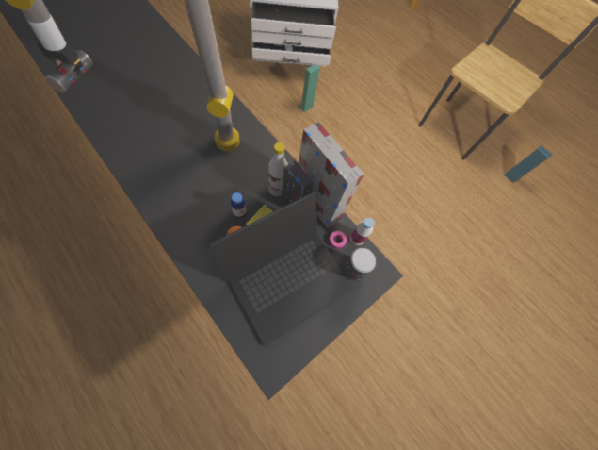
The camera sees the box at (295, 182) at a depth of 89 centimeters.
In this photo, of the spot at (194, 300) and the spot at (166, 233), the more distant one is the spot at (194, 300).
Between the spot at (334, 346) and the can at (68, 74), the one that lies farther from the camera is the spot at (334, 346).
